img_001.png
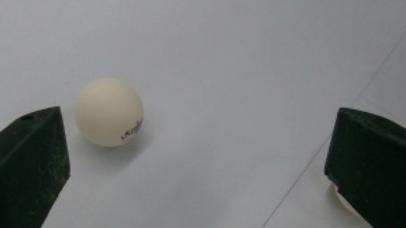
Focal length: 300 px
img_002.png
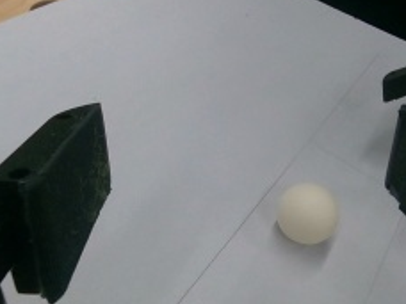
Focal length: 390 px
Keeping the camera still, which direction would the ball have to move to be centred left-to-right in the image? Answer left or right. left
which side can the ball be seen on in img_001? left
